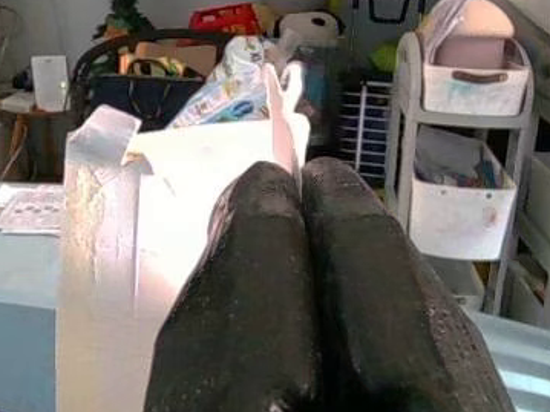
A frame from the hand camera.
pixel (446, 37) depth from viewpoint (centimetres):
128
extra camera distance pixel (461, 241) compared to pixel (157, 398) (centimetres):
123
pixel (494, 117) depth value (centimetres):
126
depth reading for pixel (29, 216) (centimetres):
113
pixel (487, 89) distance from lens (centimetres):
124
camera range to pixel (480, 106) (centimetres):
125
